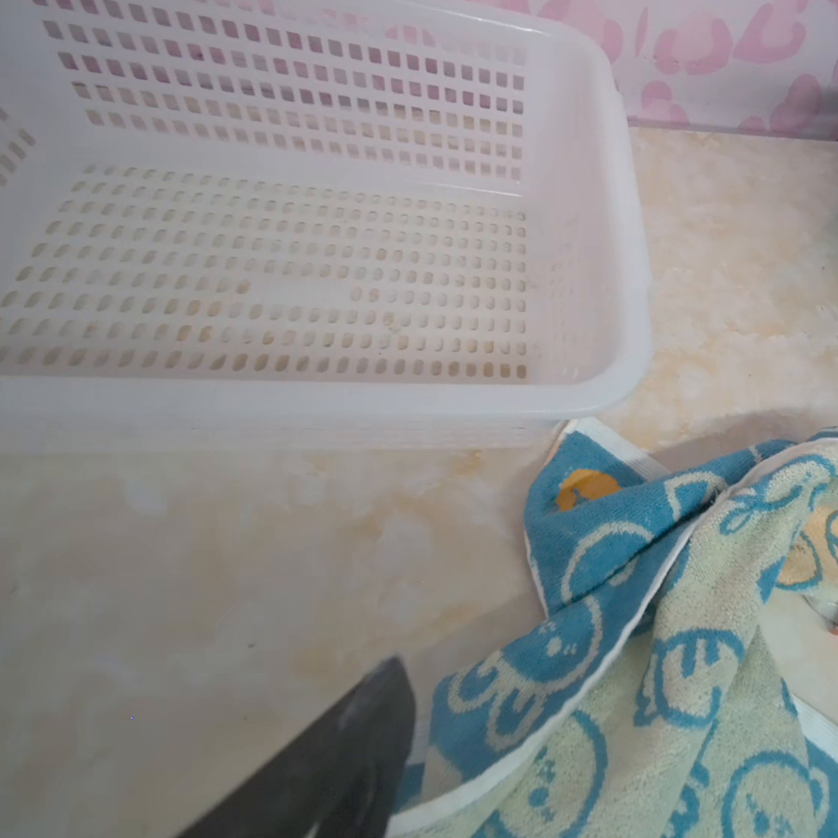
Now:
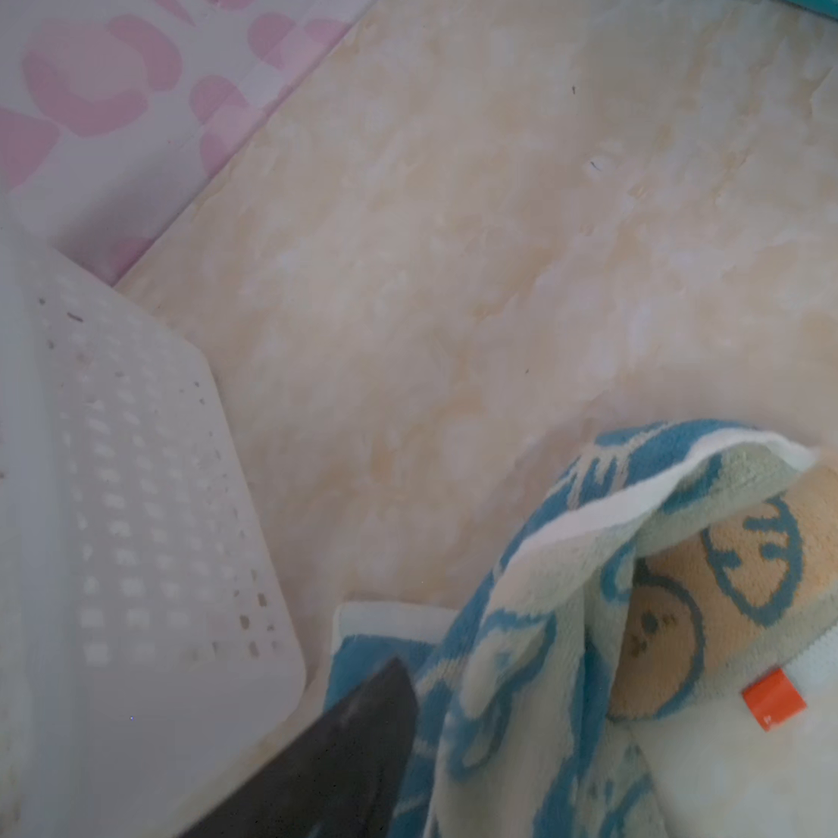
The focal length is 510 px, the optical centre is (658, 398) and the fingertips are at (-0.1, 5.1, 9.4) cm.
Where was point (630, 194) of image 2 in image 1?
[837, 337]
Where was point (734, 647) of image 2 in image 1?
out of view
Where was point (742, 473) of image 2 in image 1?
out of view
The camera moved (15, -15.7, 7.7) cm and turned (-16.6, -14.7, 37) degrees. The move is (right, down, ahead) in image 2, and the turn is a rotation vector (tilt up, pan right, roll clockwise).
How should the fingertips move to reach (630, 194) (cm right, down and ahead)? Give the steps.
Same point in image 1: (837, 337)
Lens distortion: small
Corrected for the turn = (837, 337) rotated by (16.6, 14.7, -37) degrees = (876, -5)
Shift in x = 876 - 630 = 246 px
Pixels from centre = 876 - 658 = 218 px
Depth = (focal length · move right - pixels from centre · move ahead) / shift = (510 · 15 - 218 · 7.7) / 246 = (7650 - 1678.6) / 246 = 5971.4 / 246 = 24.3 cm
Right of the camera ≈ -1.3 cm
Down from the camera ≈ -9.1 cm
From the fingertips = (right, down, depth) - fingertips = (-1.3, -9.1, 24.3) - (-0.1, 5.1, 9.4) = (-1.2, -14.2, 14.9) cm
If I closed now, would that point be between the fingertips? no
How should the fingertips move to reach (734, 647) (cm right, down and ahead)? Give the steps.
Same point in image 1: out of view, so can't triangulate
Depth ≈ 17.4 cm
Right of the camera ≈ 2.6 cm
Down from the camera ≈ 8.0 cm
From the fingertips = (right, down, depth) - fingertips = (2.6, 8.0, 17.4) - (-0.1, 5.1, 9.4) = (2.7, 2.9, 8.0) cm
If I closed now, would that point be between the fingertips? no
